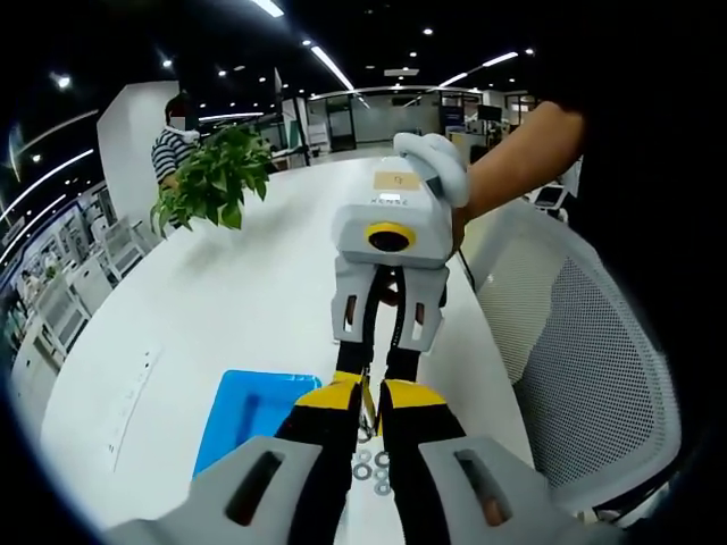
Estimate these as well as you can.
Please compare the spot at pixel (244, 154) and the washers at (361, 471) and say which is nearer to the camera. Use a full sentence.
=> For the spot at pixel (244, 154) versus the washers at (361, 471), closer to the camera is the washers at (361, 471).
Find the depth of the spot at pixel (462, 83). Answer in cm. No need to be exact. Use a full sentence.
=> In camera coordinates, the spot at pixel (462, 83) has a depth of 421 cm.
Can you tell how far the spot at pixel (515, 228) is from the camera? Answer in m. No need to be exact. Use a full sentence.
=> The distance from the camera to the spot at pixel (515, 228) is 0.33 m.
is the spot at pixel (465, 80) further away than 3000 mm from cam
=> Yes
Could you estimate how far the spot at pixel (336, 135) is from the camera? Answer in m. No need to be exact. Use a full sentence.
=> The distance between the lens and the spot at pixel (336, 135) is 5.37 m.
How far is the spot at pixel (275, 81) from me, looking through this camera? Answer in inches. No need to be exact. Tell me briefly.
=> The depth of the spot at pixel (275, 81) is 50 in.
